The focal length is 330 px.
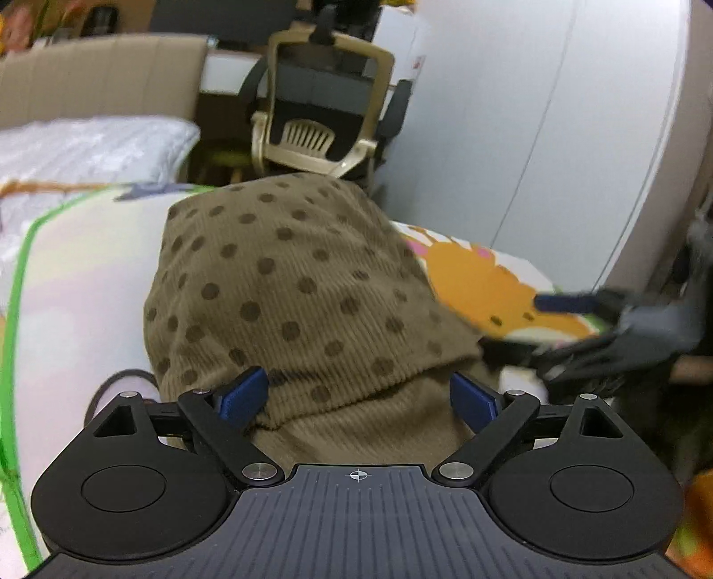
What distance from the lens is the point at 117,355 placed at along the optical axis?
0.156m

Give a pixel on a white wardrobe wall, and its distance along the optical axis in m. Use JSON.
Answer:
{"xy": [534, 133], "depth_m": 0.793}

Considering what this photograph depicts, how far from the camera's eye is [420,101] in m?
1.274

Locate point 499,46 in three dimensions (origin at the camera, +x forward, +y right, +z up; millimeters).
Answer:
(840, 494, 858)

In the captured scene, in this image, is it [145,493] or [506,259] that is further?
[506,259]

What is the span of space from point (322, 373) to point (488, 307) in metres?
0.242

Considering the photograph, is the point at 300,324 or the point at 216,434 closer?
the point at 216,434

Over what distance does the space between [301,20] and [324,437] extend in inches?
71.23

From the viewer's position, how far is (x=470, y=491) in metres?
0.054

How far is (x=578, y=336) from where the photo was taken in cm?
33.3

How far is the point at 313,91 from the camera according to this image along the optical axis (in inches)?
45.04

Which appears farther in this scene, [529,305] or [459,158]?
[459,158]

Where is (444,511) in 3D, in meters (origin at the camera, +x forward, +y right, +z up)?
(0.050, 0.016, -0.040)

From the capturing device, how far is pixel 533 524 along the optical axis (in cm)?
4.5

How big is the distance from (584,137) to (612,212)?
218 mm

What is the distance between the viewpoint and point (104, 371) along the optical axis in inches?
5.67

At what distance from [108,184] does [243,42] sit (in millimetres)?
1251

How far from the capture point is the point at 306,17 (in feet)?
3.992

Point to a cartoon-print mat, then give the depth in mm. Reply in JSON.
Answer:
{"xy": [89, 276], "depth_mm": 196}
